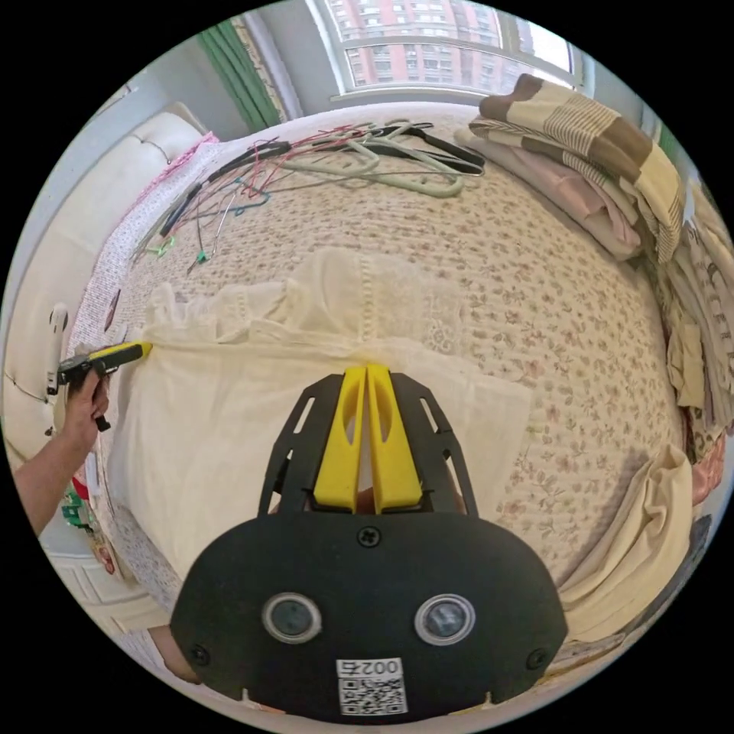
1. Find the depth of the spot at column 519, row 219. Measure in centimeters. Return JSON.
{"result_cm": 21.2}
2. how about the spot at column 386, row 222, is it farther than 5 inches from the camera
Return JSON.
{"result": true}
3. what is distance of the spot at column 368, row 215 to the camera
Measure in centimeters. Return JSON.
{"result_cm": 25.1}
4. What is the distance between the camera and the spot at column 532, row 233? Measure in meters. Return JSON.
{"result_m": 0.205}
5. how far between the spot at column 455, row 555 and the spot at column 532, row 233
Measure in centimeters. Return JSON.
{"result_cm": 35.0}
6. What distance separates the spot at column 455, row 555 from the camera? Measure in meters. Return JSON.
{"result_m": 0.039}
